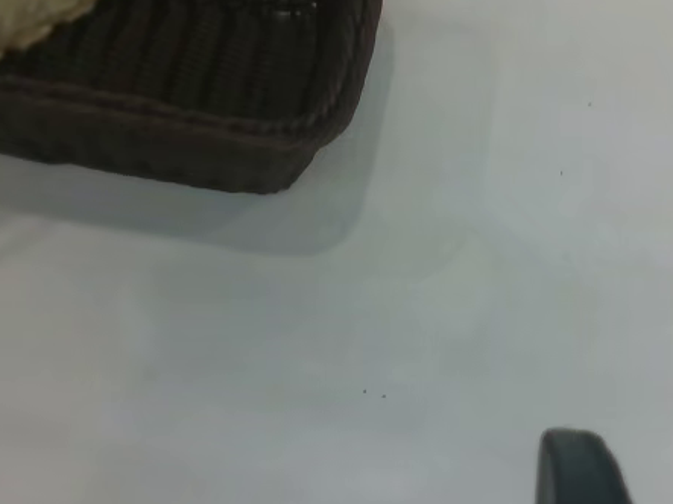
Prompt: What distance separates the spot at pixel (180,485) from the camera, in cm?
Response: 43.2 cm

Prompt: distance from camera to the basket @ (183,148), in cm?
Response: 44.7 cm

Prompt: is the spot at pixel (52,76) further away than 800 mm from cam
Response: no

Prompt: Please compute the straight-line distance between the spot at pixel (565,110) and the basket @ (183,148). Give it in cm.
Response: 24.2 cm

